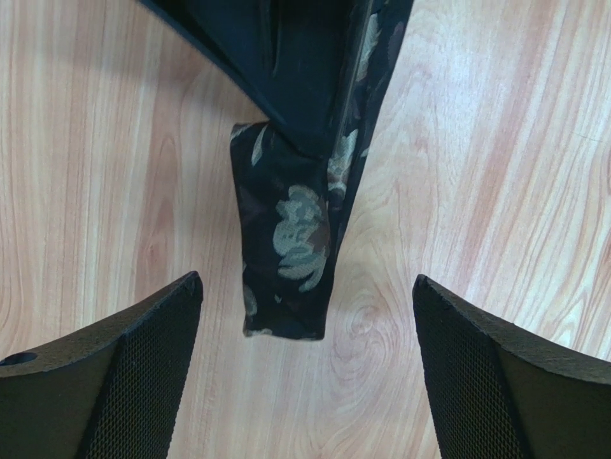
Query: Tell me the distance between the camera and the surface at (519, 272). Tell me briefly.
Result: Roughly 182 mm from the viewpoint.
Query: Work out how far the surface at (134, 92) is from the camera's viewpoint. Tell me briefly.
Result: 175 mm, roughly.
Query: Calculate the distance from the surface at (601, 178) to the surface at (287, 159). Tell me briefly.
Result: approx 135 mm
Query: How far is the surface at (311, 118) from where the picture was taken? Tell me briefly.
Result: About 131 mm from the camera.
